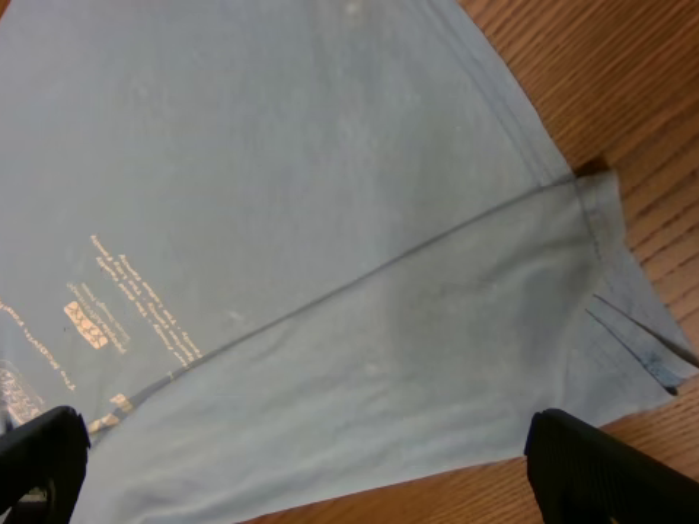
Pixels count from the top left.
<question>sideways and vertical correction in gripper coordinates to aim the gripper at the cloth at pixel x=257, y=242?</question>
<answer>left 3.0 centimetres / down 3.6 centimetres</answer>
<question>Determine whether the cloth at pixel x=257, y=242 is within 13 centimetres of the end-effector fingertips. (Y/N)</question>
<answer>N</answer>
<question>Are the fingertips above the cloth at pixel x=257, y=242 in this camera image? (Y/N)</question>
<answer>N</answer>
